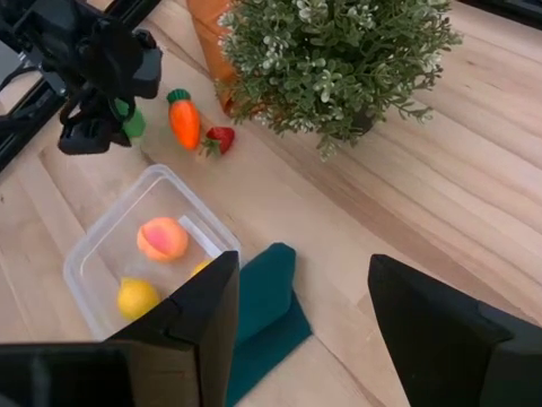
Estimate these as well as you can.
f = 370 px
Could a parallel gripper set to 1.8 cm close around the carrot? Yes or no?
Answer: no
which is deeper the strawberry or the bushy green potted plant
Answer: strawberry
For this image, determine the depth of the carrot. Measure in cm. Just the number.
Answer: 47.5
